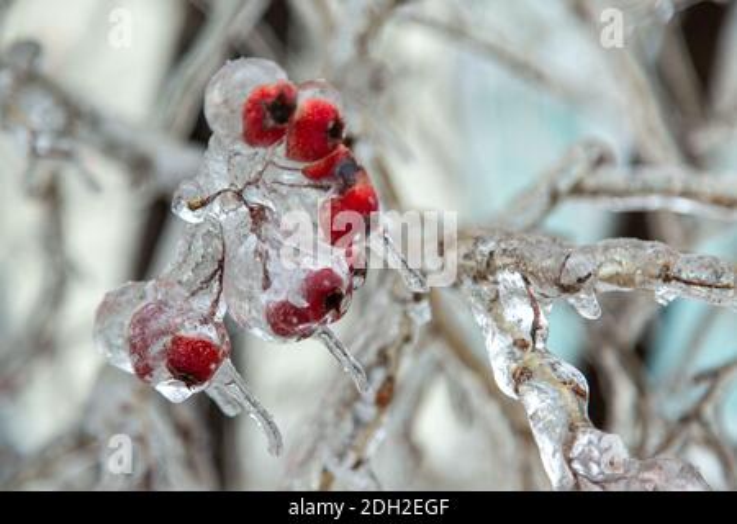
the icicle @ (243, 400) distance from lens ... 12.7 inches
